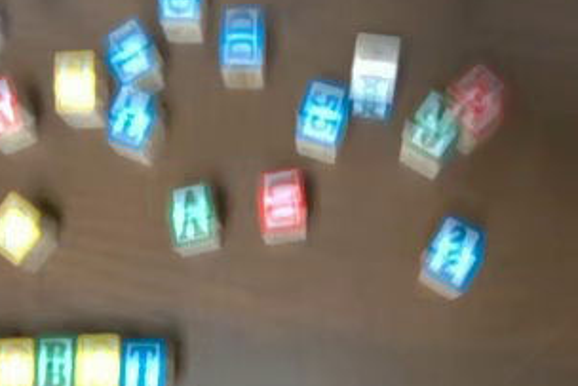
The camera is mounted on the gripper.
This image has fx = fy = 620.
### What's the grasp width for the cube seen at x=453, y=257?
Approximately 3.3 cm

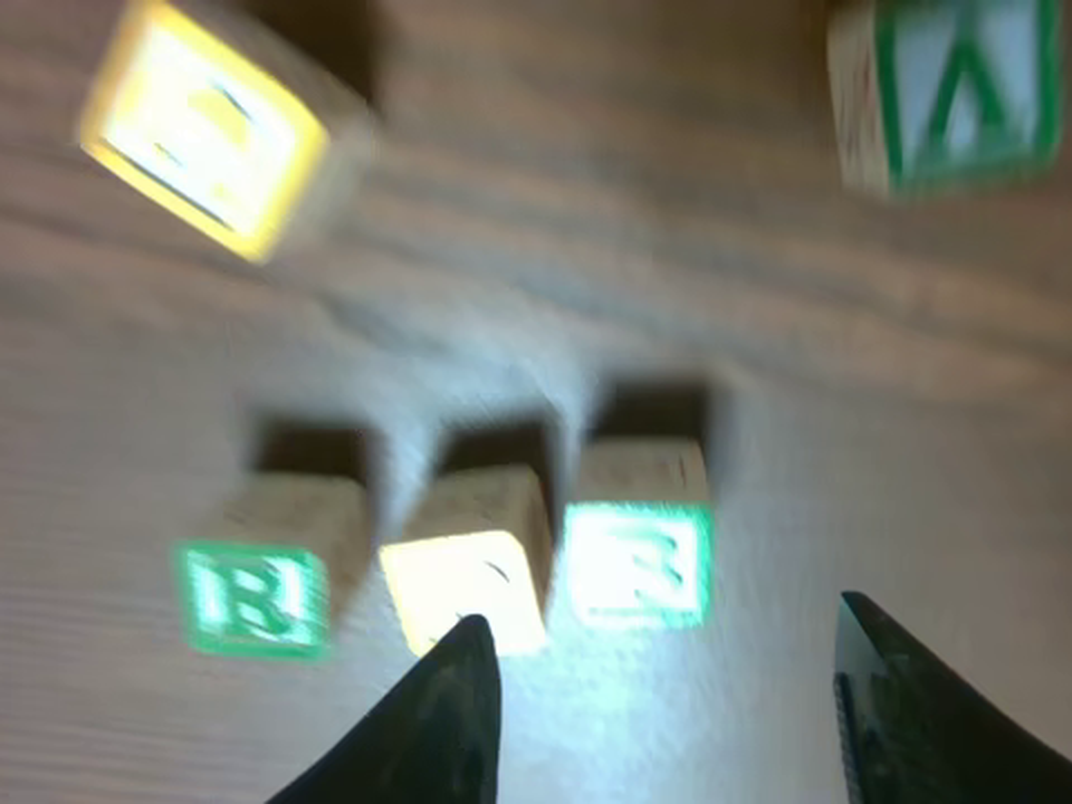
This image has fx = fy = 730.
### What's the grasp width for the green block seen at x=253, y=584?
Approximately 3.1 cm

